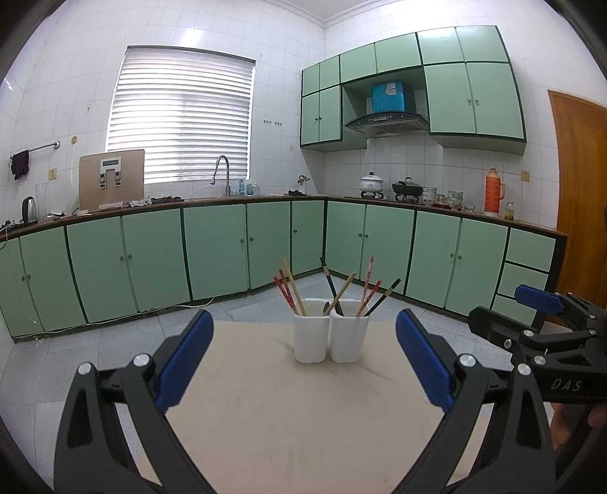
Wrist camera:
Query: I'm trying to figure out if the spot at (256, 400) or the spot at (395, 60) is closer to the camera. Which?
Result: the spot at (256, 400)
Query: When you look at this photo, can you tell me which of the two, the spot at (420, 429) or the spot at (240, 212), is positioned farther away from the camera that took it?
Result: the spot at (240, 212)
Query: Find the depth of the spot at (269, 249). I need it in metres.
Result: 1.94m
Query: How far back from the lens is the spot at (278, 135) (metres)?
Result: 2.39m
